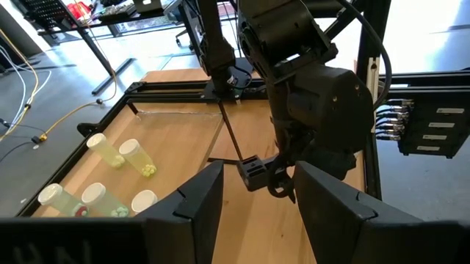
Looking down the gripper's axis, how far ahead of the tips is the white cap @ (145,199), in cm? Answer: 11.8
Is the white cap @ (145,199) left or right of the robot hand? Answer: left
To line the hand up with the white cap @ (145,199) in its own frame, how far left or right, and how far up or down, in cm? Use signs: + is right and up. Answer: (-10.9, -9.7)
